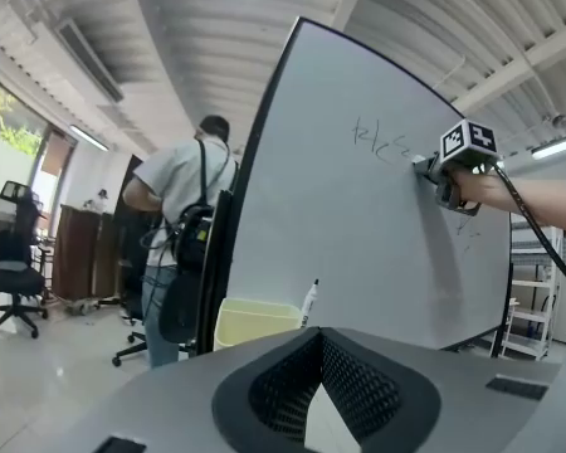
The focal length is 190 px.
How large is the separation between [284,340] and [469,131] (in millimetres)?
384

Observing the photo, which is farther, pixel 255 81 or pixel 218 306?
pixel 255 81

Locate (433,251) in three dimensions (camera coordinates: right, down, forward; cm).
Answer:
(38.2, 6.2, 38.9)

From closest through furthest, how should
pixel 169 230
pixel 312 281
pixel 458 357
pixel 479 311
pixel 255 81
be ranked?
1. pixel 458 357
2. pixel 312 281
3. pixel 479 311
4. pixel 169 230
5. pixel 255 81

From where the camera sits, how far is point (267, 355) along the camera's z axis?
77mm

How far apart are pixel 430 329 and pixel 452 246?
0.247 metres

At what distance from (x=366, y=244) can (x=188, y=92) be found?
10.604ft

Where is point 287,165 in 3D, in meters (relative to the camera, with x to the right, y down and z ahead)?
(0.006, -0.112, 0.343)

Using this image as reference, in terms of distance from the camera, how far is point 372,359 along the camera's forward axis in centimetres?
6.4

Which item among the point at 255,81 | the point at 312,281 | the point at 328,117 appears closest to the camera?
the point at 312,281

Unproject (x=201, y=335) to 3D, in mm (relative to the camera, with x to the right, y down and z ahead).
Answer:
(-134, 169, 274)

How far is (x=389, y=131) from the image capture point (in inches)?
15.73

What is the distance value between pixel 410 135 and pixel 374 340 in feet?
1.787

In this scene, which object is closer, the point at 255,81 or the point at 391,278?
the point at 391,278

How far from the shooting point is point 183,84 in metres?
2.204

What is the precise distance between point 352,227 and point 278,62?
412 millimetres

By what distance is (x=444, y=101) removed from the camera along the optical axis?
0.482 metres

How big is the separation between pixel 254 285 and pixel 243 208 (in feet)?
0.422

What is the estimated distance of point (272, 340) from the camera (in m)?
0.092

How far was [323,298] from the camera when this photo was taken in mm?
327

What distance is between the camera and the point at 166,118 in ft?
9.723

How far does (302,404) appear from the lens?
0.257 ft
